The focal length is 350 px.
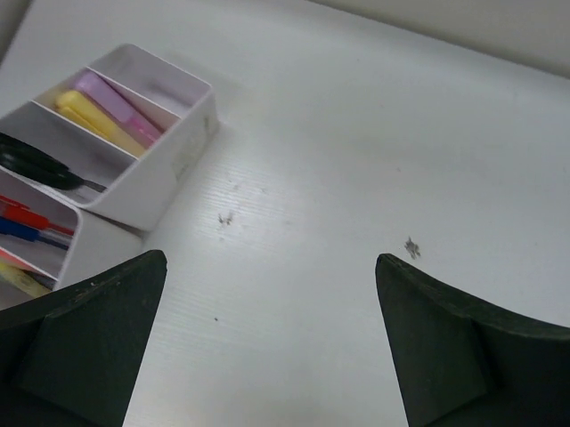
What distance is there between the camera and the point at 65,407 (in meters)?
0.08

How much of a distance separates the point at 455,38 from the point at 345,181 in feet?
0.77

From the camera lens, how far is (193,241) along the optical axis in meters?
0.35

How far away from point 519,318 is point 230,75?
1.247 ft

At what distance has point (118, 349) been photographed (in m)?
0.11

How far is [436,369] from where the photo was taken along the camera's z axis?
0.09 metres

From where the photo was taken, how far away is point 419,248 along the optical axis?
36.6 cm

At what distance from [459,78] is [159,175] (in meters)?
0.36

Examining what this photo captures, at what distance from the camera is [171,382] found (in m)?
0.33

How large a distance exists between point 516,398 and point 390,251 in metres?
0.31

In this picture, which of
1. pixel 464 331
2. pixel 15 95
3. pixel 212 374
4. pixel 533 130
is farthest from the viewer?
pixel 533 130

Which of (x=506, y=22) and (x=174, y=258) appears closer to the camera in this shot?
(x=174, y=258)

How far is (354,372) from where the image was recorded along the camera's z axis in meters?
0.34

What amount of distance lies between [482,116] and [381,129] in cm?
12.3

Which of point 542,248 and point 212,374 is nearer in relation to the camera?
point 212,374

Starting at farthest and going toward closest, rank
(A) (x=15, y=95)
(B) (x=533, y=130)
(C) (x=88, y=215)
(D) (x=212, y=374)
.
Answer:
(B) (x=533, y=130) > (A) (x=15, y=95) > (D) (x=212, y=374) > (C) (x=88, y=215)

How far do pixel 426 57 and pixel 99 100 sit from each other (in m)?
0.36

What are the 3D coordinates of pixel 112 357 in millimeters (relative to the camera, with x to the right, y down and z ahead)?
(-51, 42, 105)

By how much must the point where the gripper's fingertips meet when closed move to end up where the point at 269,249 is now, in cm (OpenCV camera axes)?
(-0.7, 1.4, 20.7)

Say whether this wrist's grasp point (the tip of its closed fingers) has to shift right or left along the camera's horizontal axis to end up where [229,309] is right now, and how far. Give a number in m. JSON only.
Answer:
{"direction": "left", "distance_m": 0.046}

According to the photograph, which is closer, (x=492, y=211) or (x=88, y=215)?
(x=88, y=215)

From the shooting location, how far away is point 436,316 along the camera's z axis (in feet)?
0.30

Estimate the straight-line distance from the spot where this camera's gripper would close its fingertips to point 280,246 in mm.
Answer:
209

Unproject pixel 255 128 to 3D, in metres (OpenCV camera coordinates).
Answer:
(-0.029, -0.099, 0.381)

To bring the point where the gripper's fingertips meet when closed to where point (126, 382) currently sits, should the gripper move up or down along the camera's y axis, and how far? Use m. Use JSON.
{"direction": "down", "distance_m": 0.038}

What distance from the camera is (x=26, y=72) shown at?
1.241 feet

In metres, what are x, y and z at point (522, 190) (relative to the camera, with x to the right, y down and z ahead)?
(0.270, -0.032, 0.387)
